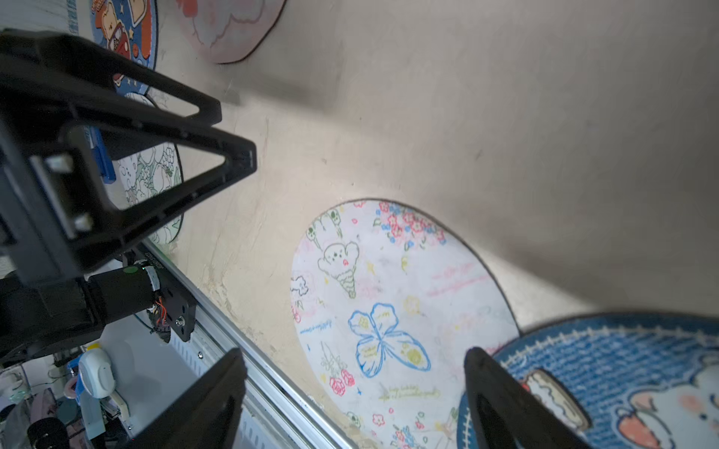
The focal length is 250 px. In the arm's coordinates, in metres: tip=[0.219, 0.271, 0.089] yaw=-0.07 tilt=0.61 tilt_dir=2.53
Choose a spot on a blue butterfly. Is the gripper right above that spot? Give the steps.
Blue butterfly: at (383, 340)
Where the gripper would land: (419, 289)
Error right in the picture ≈ -0.025 m
Error up in the picture ≈ -0.043 m
Picture right, in the arm's axes = (cos(yaw), sin(yaw)) = (cos(-0.07), sin(-0.07)) = (0.998, -0.070)
Picture up, in the arm's axes = (-sin(yaw), cos(yaw)) = (0.070, 0.998)
Move = error right × picture right + error up × picture up = -0.025 × (0.998, -0.070) + (-0.043) × (0.070, 0.998) = (-0.028, -0.041) m
Target = tip + move = (0.219, 0.271) + (-0.028, -0.041) = (0.191, 0.230) m
Distance to move = √((-0.028)² + (-0.041)²) = 0.050 m
Lined up (within 0.02 m)? 0.050 ≥ 0.02, so no
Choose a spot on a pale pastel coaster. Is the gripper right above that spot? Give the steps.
Pale pastel coaster: at (398, 300)
Where the gripper would land: (419, 289)
Error right in the picture ≈ -0.014 m
Error up in the picture ≈ -0.011 m
Picture right, in the arm's axes = (cos(yaw), sin(yaw)) = (cos(-0.07), sin(-0.07)) = (0.998, -0.070)
Picture up, in the arm's axes = (-sin(yaw), cos(yaw)) = (0.070, 0.998)
Move = error right × picture right + error up × picture up = -0.014 × (0.998, -0.070) + (-0.011) × (0.070, 0.998) = (-0.015, -0.010) m
Target = tip + move = (0.219, 0.271) + (-0.015, -0.010) = (0.204, 0.261) m
Distance to move = √((-0.015)² + (-0.010)²) = 0.018 m
Lined up (within 0.02 m)? 0.018 < 0.02, so yes
